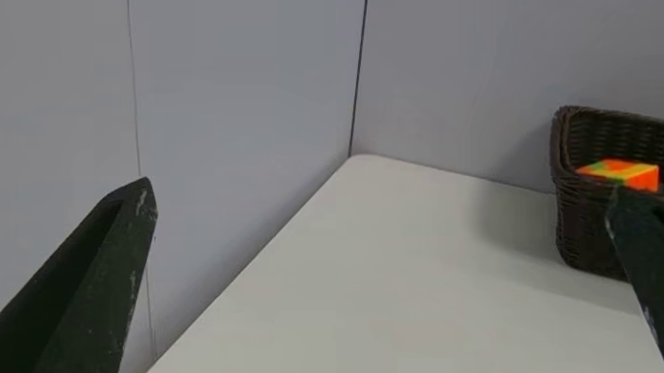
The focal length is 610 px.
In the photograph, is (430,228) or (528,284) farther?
(430,228)

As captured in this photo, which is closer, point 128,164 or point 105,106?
point 105,106

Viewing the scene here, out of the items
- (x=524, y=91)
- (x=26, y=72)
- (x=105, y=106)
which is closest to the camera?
(x=26, y=72)

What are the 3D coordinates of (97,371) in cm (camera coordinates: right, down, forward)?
(-3.4, 2.7, 8.8)

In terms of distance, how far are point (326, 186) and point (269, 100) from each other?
17.5 centimetres

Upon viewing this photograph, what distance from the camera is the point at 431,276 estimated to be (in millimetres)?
525

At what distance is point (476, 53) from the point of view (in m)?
0.671

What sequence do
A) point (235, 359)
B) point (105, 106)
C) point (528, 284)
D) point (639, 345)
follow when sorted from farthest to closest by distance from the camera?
point (528, 284), point (639, 345), point (235, 359), point (105, 106)

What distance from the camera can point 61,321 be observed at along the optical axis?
0.082 m

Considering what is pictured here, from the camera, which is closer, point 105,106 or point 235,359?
point 105,106

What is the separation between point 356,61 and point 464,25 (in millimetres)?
127

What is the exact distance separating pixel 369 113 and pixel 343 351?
14.86 inches

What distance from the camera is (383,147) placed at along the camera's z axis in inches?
29.67

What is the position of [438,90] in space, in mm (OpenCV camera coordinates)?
(121, -109, 701)

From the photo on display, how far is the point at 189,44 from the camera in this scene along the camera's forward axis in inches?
15.05

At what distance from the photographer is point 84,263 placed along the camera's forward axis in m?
0.094

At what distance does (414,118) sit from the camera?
0.725 metres

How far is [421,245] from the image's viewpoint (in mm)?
571

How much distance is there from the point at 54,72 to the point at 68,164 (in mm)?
46

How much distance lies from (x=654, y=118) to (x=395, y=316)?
364mm

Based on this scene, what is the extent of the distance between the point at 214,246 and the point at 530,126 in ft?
1.286

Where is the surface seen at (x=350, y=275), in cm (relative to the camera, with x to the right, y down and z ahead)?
(1.6, 7.6, 51.8)

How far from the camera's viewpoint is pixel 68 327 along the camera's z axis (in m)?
0.081
